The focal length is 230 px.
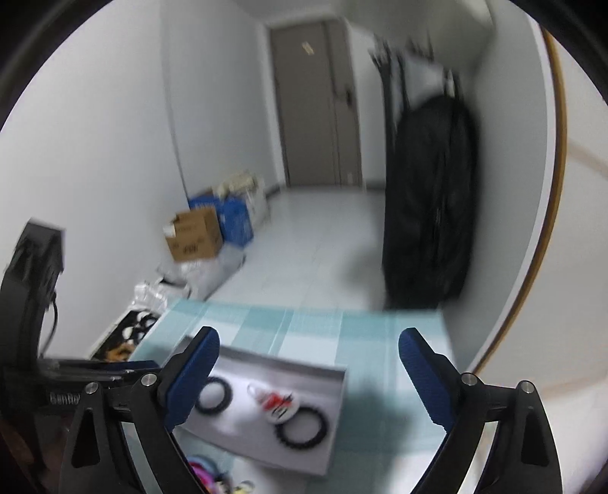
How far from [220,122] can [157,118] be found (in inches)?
23.93

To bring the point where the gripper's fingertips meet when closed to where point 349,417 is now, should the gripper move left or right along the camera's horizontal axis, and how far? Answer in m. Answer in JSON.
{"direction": "right", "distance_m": 0.038}

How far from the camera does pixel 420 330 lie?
0.890 feet

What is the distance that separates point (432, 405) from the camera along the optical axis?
66mm

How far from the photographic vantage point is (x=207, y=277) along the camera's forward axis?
102.9 centimetres

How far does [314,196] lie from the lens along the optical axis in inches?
87.25

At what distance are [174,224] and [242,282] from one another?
460 millimetres

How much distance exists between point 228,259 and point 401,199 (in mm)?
992

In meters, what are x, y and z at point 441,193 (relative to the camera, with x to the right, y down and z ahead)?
(0.198, -0.106, 0.303)

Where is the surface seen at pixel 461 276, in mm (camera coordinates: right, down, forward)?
(281, 25, 374)

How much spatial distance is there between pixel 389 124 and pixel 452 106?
54.7 centimetres

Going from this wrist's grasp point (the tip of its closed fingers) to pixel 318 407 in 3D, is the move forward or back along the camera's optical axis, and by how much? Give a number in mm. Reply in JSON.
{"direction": "forward", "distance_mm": 75}

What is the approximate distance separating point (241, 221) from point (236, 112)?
1016mm

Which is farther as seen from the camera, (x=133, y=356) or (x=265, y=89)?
(x=265, y=89)

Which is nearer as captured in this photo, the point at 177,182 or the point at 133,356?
the point at 133,356

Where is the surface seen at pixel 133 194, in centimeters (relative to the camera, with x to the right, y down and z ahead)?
(-85.6, -33.4, 85.9)

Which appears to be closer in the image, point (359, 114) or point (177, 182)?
point (177, 182)

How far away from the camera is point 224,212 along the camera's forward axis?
1.251 metres

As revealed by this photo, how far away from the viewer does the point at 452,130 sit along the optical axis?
269 millimetres

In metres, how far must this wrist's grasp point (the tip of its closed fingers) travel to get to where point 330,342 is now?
0.167

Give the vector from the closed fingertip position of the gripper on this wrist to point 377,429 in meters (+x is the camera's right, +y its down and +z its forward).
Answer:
(0.063, 0.122, 0.046)

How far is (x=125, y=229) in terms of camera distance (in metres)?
0.844

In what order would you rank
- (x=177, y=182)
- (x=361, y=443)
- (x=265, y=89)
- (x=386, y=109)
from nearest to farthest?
1. (x=361, y=443)
2. (x=386, y=109)
3. (x=177, y=182)
4. (x=265, y=89)

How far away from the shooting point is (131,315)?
0.865 metres

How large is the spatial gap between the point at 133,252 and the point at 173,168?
52.6 cm

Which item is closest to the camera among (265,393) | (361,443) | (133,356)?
(361,443)

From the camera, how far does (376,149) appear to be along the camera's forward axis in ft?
6.769
